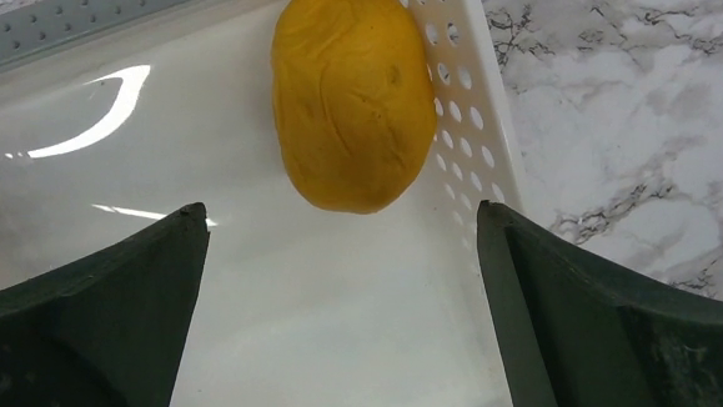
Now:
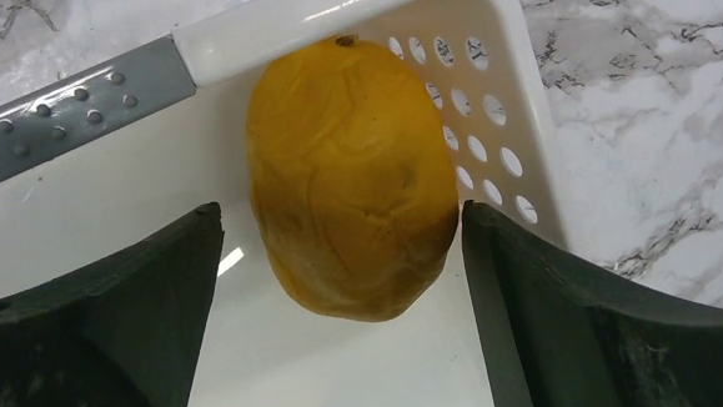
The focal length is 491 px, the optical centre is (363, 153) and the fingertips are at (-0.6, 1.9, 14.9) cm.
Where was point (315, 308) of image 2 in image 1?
[317, 199]
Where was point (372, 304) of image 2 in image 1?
[365, 184]
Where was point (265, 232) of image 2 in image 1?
[282, 129]
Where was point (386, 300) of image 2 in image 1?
[376, 182]
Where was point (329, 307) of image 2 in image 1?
[328, 192]
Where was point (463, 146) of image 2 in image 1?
[436, 77]
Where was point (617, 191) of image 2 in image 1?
[582, 152]
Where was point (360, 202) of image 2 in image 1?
[359, 91]
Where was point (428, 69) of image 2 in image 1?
[410, 11]
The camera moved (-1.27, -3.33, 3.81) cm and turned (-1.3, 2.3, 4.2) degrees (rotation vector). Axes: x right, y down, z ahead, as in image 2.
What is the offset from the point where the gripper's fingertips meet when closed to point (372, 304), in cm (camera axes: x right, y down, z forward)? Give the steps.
Match in image 1: (365, 184)
Lens distortion: small
With the camera's turn undone = (365, 184) rotated by (1.3, -2.3, -4.2) degrees = (347, 173)
Disparity in y = 173 − 304 = -131 px
Pixels from centre = 173 − 153 = 20 px
Depth = (focal length × move down − pixels from centre × move ahead) ÷ disparity = (491 × (-3.33) − 20 × 3.81) ÷ (-131) = (-1635.03 − 76.2) ÷ (-131) = -1711.23 ÷ (-131) = 13.1 cm
Right of the camera = (x − centre x) × depth ÷ focal length = (372 − 363) × 13.1 ÷ 491 = 0.2 cm
Down from the camera = (y − centre y) × depth ÷ focal length = (304 − 153) × 13.1 ÷ 491 = 4.0 cm
From the fingertips = (right, down, depth) − fingertips = (0.2, 4.0, 13.1) − (-0.6, 1.9, 14.9) = (0.8, 2.1, -1.8) cm
Between the fingers? maybe
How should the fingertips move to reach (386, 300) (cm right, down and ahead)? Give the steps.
Match in image 1: (376, 182)
Lens distortion: small
With the camera's turn undone = (376, 182) rotated by (1.3, -2.3, -4.2) degrees = (358, 171)
Disparity in y = 171 − 300 = -129 px
Pixels from centre = 171 − 153 = 18 px
Depth = (focal length × move down − pixels from centre × move ahead) ÷ disparity = (491 × (-3.33) − 18 × 3.81) ÷ (-129) = (-1635.03 − 68.58) ÷ (-129) = -1703.61 ÷ (-129) = 13.2 cm
Right of the camera = (x − centre x) × depth ÷ focal length = (386 − 363) × 13.2 ÷ 491 = 0.6 cm
Down from the camera = (y − centre y) × depth ÷ focal length = (300 − 153) × 13.2 ÷ 491 = 4.0 cm
From the fingertips = (right, down, depth) − fingertips = (0.6, 4.0, 13.2) − (-0.6, 1.9, 14.9) = (1.2, 2.1, -1.7) cm
Between the fingers? maybe
